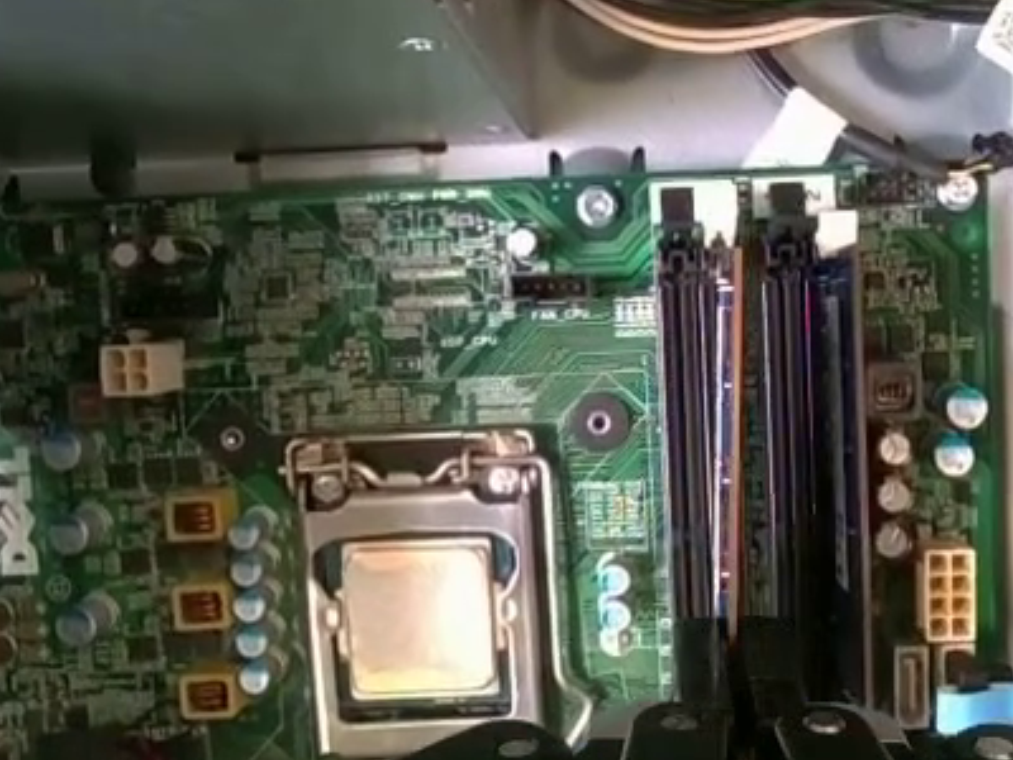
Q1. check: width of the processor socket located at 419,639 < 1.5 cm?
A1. No.

